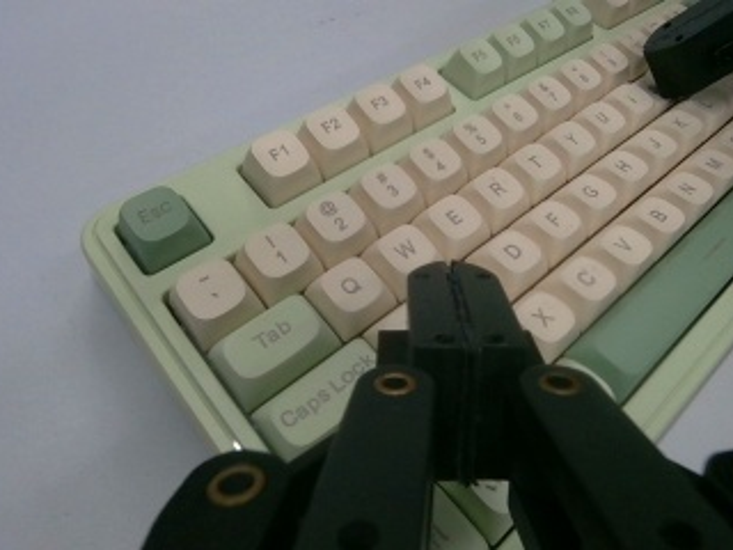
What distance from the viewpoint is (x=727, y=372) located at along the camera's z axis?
5.90 inches

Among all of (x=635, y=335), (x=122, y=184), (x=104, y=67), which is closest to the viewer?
(x=635, y=335)

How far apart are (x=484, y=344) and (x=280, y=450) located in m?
0.059

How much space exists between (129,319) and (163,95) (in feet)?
0.432

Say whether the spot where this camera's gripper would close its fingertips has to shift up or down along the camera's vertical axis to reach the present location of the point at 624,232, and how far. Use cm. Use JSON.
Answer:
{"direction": "up", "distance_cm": 2.0}

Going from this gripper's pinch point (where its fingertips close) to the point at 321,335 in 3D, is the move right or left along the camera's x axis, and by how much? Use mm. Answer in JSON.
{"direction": "left", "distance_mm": 27}

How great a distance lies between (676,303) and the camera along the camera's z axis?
0.132m

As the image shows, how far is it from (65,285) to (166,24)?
0.155 m

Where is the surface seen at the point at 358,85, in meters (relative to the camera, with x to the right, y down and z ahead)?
(-0.003, -0.087, 0.229)

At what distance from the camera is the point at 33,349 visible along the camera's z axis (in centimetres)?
15.1

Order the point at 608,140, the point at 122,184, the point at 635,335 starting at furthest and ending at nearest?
the point at 122,184, the point at 608,140, the point at 635,335

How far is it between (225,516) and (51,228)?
0.532 ft

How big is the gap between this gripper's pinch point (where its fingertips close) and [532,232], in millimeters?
49

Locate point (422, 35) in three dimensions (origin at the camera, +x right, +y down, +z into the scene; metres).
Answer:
(0.029, -0.124, 0.255)

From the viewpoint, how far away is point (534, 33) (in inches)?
7.48

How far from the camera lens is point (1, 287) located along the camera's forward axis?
0.537 feet

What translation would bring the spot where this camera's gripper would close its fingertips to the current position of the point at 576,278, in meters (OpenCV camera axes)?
(0.041, -0.007, 0.021)

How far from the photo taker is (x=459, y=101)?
0.583ft

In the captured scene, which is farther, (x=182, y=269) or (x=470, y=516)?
(x=182, y=269)

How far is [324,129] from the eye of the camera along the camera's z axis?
15.2cm

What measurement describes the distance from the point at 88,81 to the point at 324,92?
0.338 feet

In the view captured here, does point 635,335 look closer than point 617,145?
Yes

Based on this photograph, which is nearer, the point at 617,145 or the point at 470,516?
the point at 470,516

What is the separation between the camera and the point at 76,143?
202 mm

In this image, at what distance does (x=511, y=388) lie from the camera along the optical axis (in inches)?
2.71

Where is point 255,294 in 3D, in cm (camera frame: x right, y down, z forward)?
(-2.8, 0.5, 12.9)

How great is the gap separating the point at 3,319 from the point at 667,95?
0.786 feet
